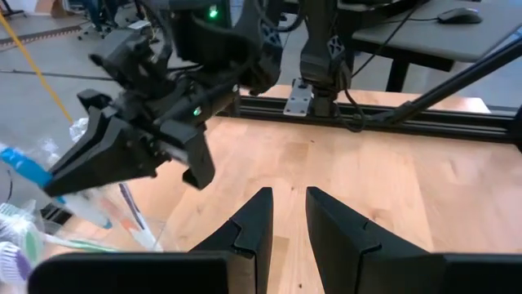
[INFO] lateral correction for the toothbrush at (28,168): 179 mm to the left.
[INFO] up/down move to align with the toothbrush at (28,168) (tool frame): 21 mm down.
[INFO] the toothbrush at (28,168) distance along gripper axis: 74 mm.
